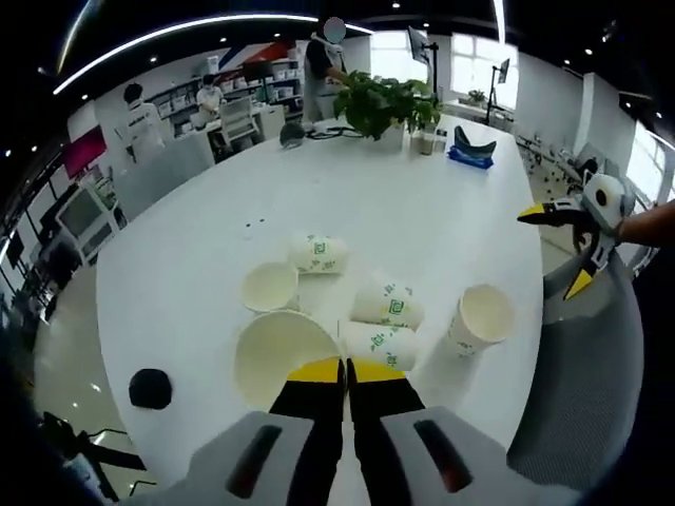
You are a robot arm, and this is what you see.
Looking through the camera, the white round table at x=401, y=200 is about 0.50 meters away.
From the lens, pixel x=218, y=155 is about 2.41 meters away.
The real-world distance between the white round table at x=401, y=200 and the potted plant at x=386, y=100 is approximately 0.37 meters.
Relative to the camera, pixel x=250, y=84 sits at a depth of 3.74 meters.
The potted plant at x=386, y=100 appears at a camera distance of 0.58 meters.
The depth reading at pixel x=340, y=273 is 0.36 meters.
